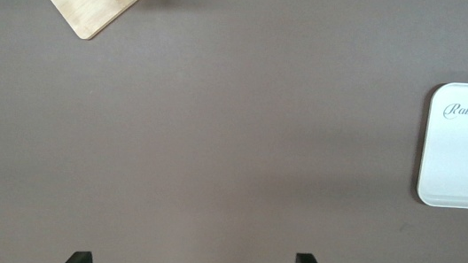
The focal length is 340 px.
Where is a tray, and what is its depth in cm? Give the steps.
Pixel: (461, 148)
Edge pixels: (456, 82), (456, 207)
Apparent span = 207 − 82 = 125 px
True span ≈ 22.5 cm
Depth = focal length × true span / apparent span = 340 × 22.5 / 125 = 61.2 cm
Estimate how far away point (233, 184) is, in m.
0.636
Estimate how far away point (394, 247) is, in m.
0.643
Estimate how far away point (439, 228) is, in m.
0.632
